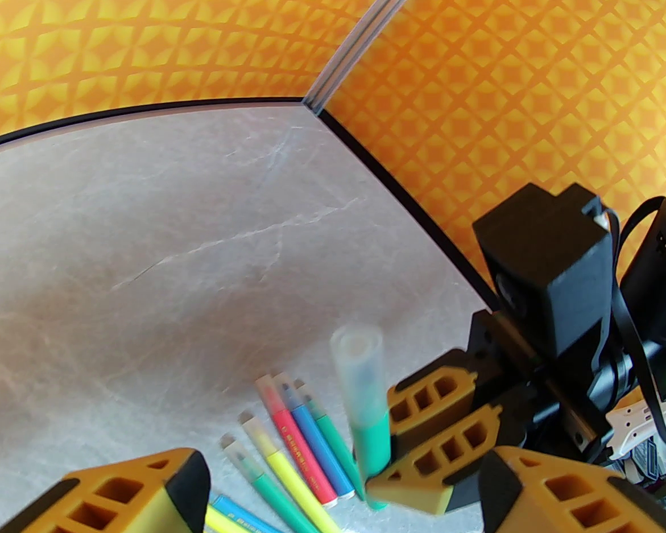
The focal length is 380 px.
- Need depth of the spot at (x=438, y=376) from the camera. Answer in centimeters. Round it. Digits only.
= 17
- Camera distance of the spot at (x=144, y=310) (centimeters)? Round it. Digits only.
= 31
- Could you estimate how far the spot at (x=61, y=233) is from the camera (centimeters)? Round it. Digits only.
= 30
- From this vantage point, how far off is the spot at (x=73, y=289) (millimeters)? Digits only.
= 277
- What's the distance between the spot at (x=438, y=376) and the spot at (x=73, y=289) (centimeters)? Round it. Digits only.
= 30
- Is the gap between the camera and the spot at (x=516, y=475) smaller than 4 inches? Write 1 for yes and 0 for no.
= 1
